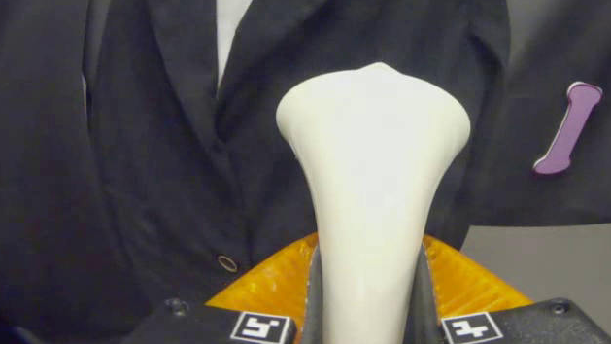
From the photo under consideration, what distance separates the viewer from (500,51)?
18.2cm

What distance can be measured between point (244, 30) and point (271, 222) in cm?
15.7

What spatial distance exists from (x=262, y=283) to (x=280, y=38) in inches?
6.42

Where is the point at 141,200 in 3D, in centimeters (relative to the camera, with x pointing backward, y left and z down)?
(-26.1, 15.4, 3.8)

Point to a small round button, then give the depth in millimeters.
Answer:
(227, 263), 259 millimeters

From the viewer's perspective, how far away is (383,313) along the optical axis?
0.352 feet

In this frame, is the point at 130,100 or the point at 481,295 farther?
the point at 130,100

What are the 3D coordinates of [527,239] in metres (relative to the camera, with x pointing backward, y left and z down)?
(-0.369, -0.313, 0.135)

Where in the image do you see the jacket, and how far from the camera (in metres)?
(327,39), 0.192 metres

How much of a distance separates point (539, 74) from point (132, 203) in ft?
2.563

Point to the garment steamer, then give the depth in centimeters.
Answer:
[371, 185], 12.5 centimeters

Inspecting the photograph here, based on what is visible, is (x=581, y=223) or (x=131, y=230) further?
(x=581, y=223)

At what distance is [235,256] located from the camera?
0.253 m

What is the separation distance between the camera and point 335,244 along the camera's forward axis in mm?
124

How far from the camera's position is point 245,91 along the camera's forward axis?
0.205m

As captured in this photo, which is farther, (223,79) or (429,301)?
(223,79)

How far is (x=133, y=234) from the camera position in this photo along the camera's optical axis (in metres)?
0.283

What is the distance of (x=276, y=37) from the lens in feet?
0.605

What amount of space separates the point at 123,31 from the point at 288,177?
0.668ft

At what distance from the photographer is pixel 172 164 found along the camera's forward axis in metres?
0.241
